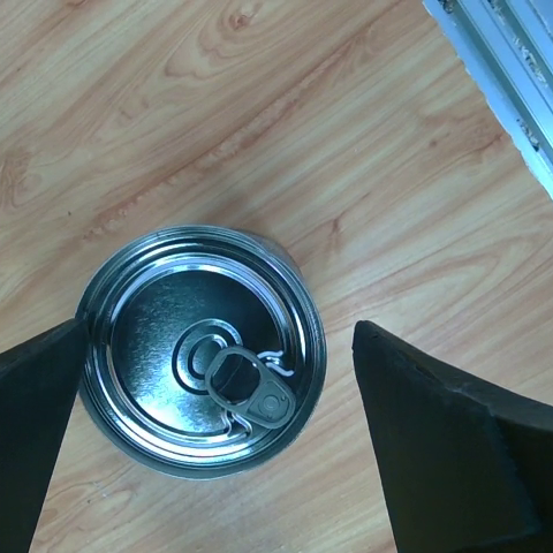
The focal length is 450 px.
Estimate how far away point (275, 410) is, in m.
0.136
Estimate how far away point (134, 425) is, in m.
0.145
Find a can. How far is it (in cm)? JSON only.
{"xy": [203, 379], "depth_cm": 14.2}
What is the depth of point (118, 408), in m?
0.146
